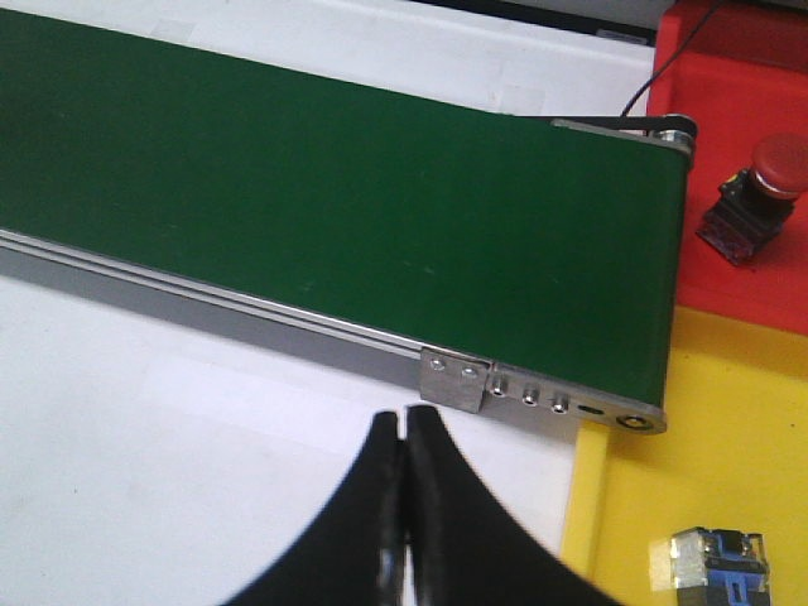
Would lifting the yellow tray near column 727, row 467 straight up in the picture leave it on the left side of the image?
No.
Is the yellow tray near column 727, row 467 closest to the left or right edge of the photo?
Right.
